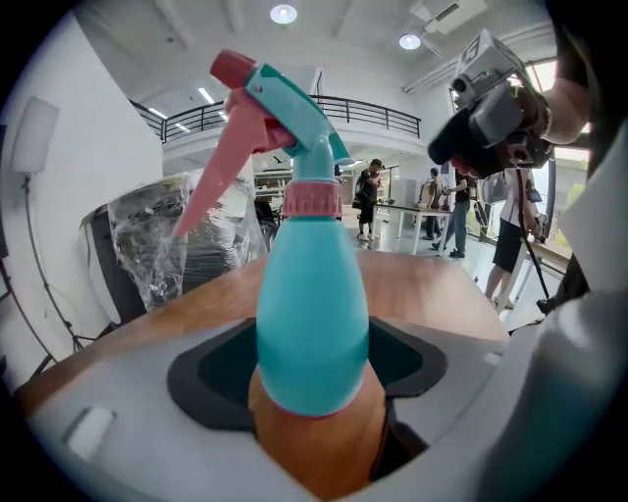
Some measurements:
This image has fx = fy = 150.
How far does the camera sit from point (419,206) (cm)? Roughly 198 centimeters
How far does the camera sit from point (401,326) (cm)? Roughly 6 centimeters
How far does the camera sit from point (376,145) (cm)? Roughly 327 centimeters
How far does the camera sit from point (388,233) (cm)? Roughly 328 centimeters
